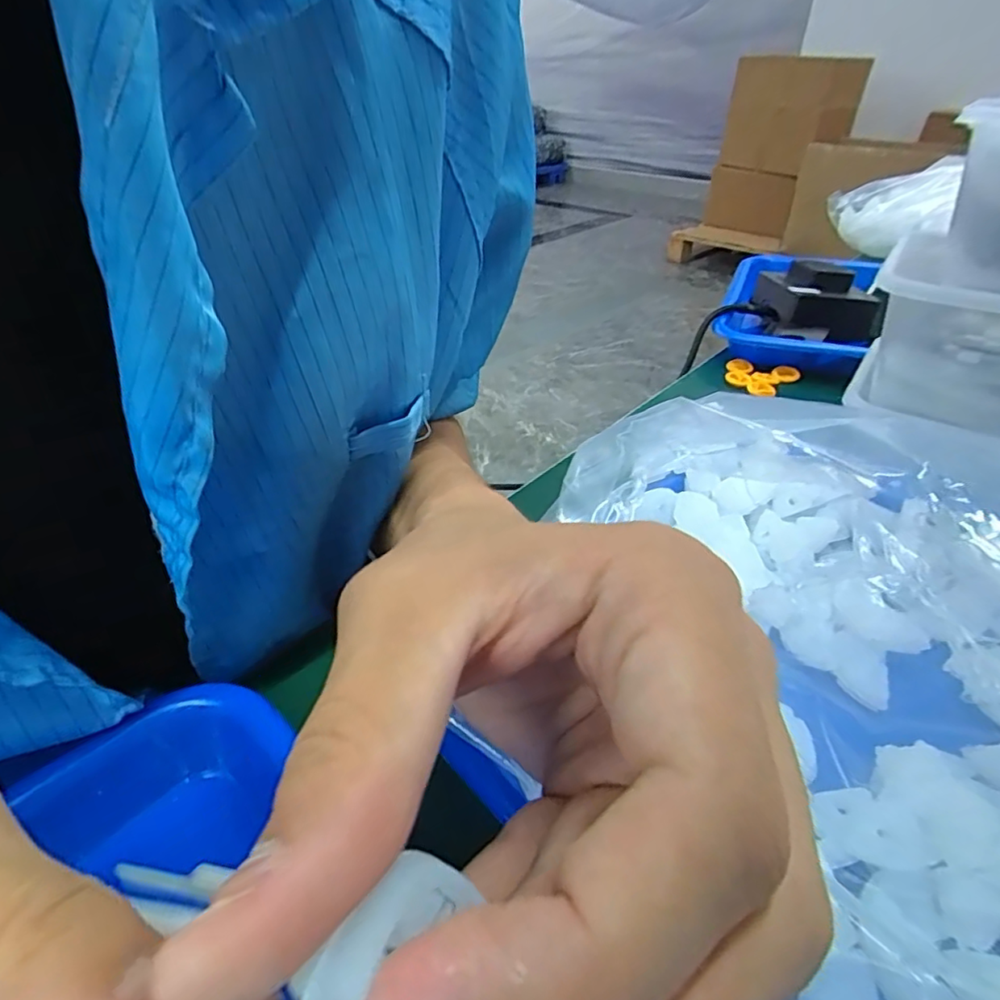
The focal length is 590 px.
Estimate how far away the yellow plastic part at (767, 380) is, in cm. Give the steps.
Edge pixels: (724, 368), (799, 379)
True size ~ 5.8 cm
Size in the image = sqrt((799 - 724)**2 + (379 - 368)**2) = 76 px
Distance = focal length * true size / size in the image = 590 * 5.8 / 76 = 45.0 cm
